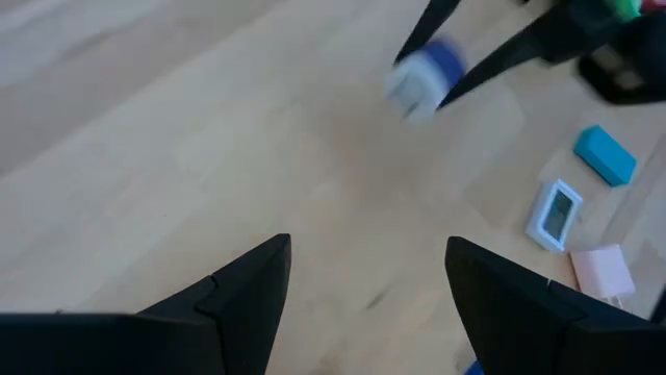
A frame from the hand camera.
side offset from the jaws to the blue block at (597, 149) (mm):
right: 261
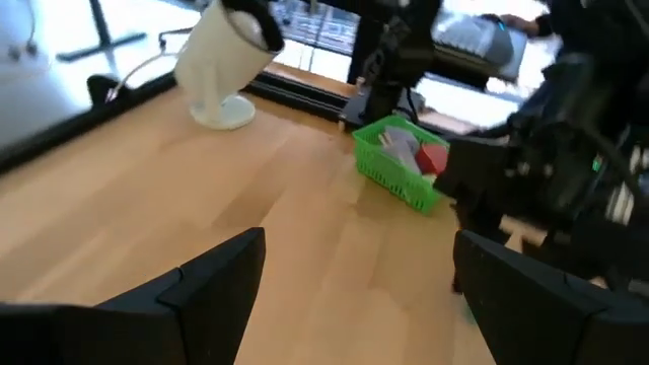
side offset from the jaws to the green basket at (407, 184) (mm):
right: 95
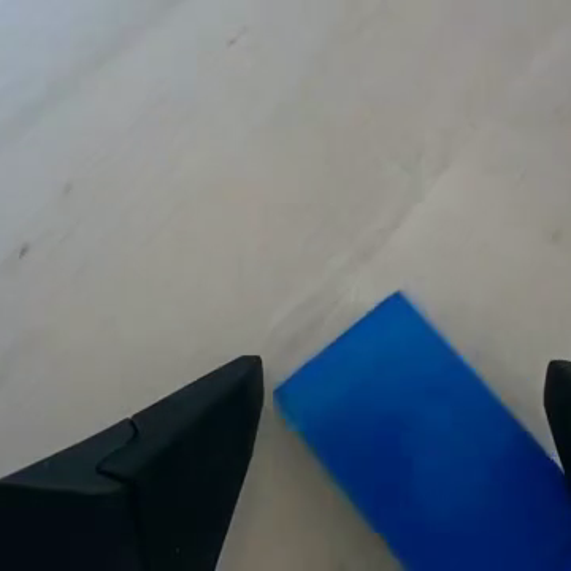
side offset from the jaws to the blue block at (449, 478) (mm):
right: 8
